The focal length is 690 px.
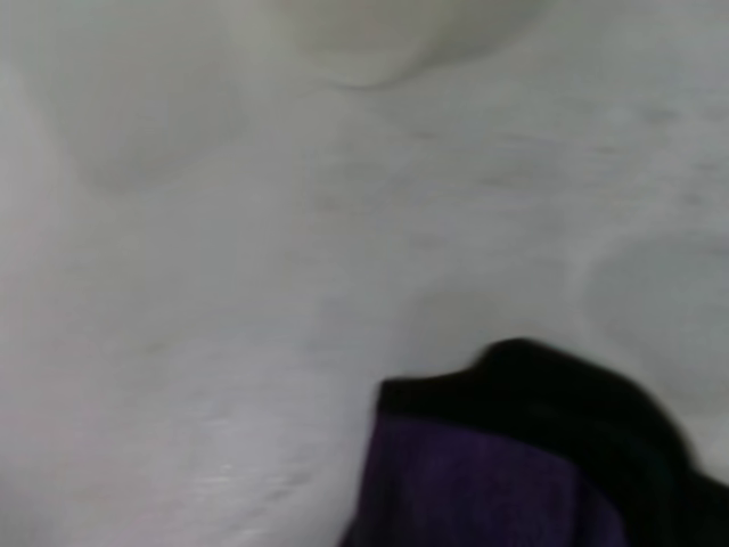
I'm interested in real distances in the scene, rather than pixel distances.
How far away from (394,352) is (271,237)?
0.05 meters

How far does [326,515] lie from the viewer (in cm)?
20.8

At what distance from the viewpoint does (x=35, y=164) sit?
0.23m

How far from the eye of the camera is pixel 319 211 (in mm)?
220

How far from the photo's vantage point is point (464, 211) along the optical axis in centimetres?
21.1

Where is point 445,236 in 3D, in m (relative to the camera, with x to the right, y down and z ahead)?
(0.023, -0.012, 0.212)

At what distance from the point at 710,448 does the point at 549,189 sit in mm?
86

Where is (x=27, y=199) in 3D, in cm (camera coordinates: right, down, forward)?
(-11.4, -2.5, 23.1)

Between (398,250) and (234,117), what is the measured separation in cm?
7.1

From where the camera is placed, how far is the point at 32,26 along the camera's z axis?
237 mm

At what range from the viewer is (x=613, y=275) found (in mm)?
207

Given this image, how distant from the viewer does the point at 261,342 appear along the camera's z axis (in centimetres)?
21.6

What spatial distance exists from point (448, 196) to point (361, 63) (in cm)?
5.1

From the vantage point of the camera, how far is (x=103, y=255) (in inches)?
8.85

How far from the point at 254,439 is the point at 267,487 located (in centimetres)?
1.5

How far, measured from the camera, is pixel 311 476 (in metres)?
0.21

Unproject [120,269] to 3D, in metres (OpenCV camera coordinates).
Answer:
(-0.081, -0.002, 0.223)

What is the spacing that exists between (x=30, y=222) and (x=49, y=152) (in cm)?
2.5
